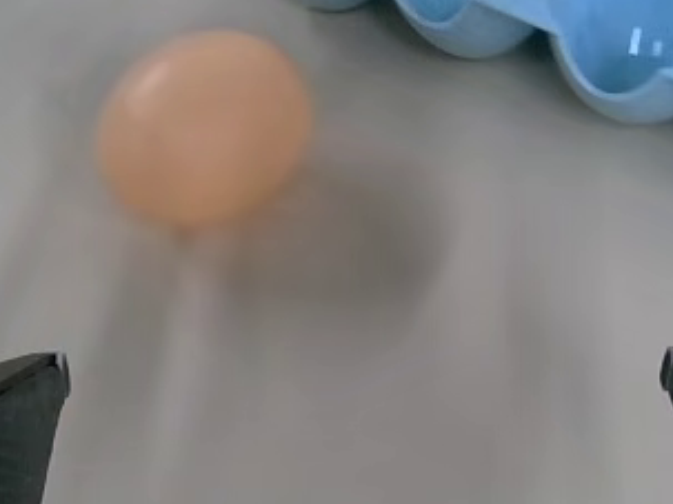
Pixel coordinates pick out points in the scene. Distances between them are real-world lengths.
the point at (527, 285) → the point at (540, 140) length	4.6 centimetres
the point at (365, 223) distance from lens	20.6 centimetres
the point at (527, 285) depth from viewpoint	19.3 centimetres
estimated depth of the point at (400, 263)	19.8 centimetres
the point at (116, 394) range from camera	18.2 centimetres
